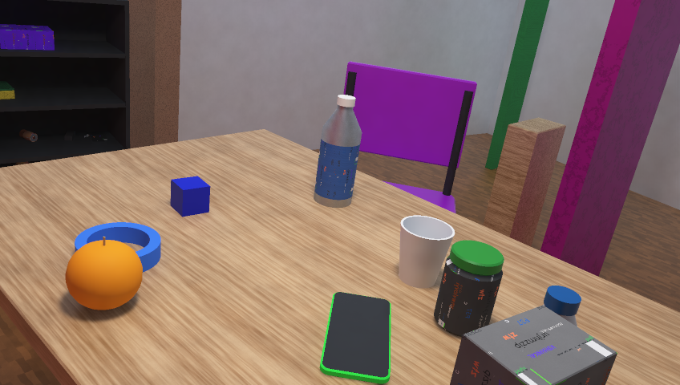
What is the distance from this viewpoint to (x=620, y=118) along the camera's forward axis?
1.786m

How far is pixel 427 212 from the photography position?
3.351 ft

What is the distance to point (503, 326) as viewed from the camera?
38.9 cm

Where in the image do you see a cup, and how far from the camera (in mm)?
(422, 250), 744 mm

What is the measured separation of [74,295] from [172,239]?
0.677ft

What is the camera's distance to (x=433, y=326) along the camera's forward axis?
69.5 cm

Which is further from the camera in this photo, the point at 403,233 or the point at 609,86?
the point at 609,86

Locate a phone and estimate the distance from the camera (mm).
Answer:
(358, 338), 639 mm

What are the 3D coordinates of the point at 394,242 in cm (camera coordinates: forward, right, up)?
(89.1, 8.4, -7.8)

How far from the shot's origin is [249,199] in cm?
97.0

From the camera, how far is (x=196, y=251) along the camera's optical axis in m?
0.786

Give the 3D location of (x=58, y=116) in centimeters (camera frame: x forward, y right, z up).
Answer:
(222.4, -109.3, 29.4)

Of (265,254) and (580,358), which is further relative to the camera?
(265,254)

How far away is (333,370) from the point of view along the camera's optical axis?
0.586 metres

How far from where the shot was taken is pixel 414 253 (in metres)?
0.751

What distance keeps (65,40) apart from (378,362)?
6.543 ft

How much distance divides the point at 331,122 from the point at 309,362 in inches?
17.75

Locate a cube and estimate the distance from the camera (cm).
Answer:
(190,196), 87.1 cm

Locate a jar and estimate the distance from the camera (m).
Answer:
(468, 287), 0.652 m

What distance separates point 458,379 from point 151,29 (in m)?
2.287

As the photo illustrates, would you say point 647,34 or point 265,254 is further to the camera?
point 647,34
